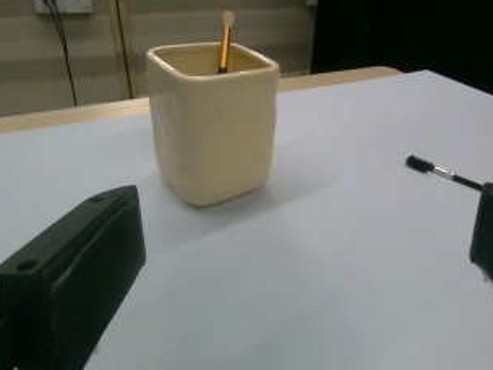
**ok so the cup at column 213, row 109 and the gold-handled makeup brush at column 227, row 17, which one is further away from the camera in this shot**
The gold-handled makeup brush.

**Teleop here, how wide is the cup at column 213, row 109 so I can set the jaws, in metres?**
0.095 m.

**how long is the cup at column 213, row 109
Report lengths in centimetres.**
13.4 cm.

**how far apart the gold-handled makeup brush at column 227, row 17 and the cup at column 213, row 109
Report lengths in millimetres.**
106 mm.

